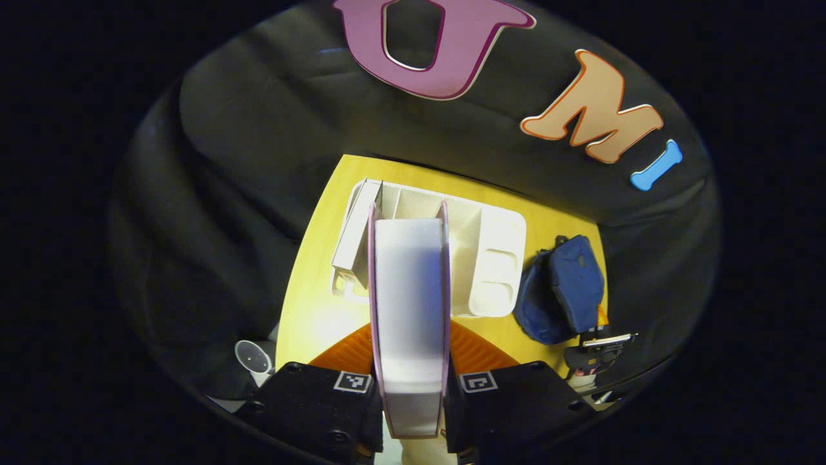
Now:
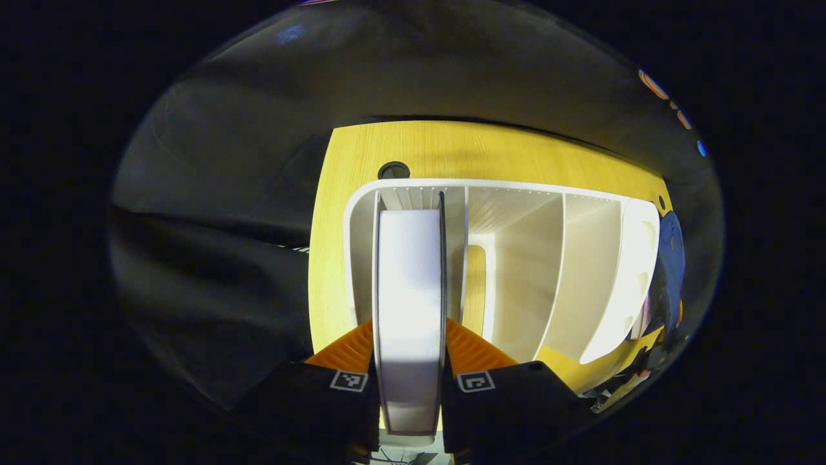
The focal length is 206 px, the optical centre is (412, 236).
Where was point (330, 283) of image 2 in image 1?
[314, 243]
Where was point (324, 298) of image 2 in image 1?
[307, 252]
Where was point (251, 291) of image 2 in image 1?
[237, 255]
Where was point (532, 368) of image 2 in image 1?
on the gripper
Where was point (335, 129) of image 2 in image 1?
[344, 155]
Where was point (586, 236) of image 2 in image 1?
[473, 230]
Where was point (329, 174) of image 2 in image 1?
[335, 181]
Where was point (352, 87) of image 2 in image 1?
[366, 135]
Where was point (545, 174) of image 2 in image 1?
hidden
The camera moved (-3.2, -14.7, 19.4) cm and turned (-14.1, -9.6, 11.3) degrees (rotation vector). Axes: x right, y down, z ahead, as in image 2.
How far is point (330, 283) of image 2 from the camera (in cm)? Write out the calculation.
Match in image 1: (314, 243)
Lens distortion: too large to triangulate
Depth ≈ 30.9 cm
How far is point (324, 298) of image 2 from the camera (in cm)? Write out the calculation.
Match in image 1: (307, 252)
Lens distortion: too large to triangulate
Depth ≈ 30.6 cm
